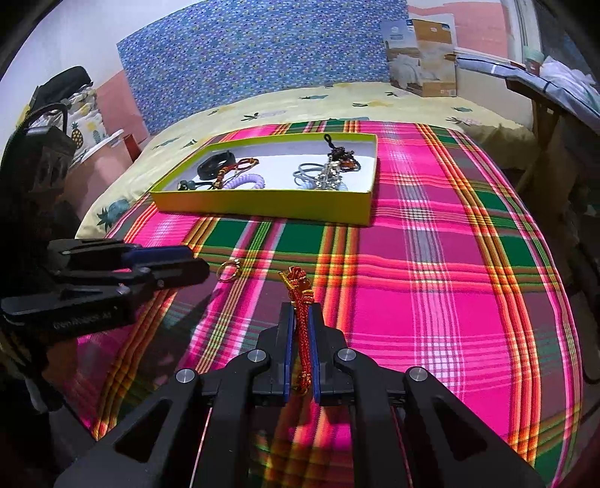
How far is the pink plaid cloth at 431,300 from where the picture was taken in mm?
135
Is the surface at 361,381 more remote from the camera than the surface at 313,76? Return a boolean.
false
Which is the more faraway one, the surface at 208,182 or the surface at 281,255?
surface at 208,182
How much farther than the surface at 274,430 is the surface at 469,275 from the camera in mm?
46
